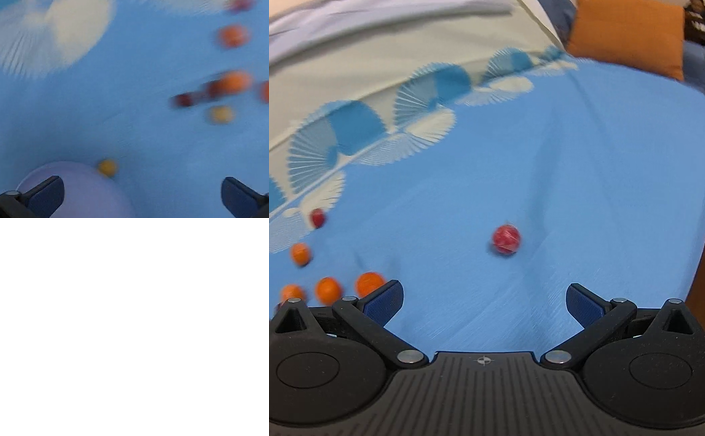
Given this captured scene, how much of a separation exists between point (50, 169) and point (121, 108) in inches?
5.29

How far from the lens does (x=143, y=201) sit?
1.051 ft

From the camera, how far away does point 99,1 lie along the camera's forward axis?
0.407m

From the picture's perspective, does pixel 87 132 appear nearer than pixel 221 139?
No

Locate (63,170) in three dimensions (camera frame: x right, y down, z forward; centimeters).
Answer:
(-9.7, 8.5, 32.2)

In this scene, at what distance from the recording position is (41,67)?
0.390 metres

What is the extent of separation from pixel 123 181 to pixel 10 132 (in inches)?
7.98

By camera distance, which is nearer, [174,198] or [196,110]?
[174,198]

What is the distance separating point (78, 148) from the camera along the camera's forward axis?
1.153 feet

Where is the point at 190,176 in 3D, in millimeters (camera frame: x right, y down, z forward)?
(76, 92, 321)

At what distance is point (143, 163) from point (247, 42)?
25.3 centimetres

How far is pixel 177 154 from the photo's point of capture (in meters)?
0.332

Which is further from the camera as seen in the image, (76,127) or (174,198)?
(76,127)

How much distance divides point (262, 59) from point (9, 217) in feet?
1.286

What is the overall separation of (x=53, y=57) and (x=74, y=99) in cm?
8.6

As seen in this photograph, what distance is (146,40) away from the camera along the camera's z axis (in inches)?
15.02

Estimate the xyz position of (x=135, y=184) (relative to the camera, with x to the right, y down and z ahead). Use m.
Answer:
(0.001, 0.104, 0.328)

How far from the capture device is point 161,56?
1.221ft

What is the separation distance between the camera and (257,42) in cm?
35.9

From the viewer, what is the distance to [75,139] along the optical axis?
355 millimetres

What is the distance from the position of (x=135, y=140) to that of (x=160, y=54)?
0.138 metres
